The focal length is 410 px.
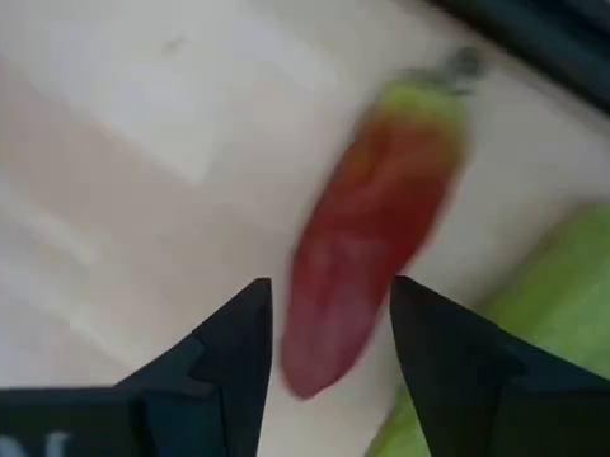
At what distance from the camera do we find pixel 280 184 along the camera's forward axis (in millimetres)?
154

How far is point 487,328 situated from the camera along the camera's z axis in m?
0.076

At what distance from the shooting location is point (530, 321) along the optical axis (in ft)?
0.423

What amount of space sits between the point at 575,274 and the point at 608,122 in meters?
0.051

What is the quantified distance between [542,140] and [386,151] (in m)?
0.053

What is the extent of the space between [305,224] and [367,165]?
35mm

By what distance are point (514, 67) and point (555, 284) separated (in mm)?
71

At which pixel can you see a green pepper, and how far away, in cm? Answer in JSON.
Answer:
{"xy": [580, 298], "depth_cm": 12.2}

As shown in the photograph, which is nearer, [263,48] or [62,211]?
[263,48]

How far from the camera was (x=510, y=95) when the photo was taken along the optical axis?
13.6cm

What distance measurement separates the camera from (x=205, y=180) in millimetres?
158

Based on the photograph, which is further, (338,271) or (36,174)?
(36,174)

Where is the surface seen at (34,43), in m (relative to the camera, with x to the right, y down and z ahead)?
(-0.106, -0.073, 0.157)

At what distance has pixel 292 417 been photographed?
177 mm

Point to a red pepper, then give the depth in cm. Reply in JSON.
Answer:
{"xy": [364, 235], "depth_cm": 13.7}

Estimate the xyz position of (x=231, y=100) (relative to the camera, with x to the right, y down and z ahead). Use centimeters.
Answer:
(-2.7, -4.7, 15.0)

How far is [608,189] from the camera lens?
0.138 meters

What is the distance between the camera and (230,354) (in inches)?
2.54

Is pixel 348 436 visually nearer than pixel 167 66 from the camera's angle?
No
